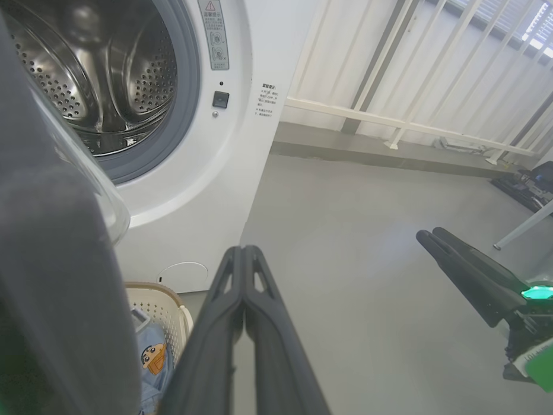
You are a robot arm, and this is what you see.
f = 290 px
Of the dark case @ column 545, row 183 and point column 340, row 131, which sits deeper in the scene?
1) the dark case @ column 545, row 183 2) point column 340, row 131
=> 1) the dark case @ column 545, row 183
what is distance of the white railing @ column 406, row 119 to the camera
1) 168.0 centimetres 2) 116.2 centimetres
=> 1) 168.0 centimetres
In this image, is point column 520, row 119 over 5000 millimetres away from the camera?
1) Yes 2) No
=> 2) No
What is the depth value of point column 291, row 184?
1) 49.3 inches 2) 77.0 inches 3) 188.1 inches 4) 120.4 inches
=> 1) 49.3 inches
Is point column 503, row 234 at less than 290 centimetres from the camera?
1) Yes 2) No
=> 1) Yes
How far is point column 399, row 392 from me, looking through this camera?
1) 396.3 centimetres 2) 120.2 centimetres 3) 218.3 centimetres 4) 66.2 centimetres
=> 4) 66.2 centimetres
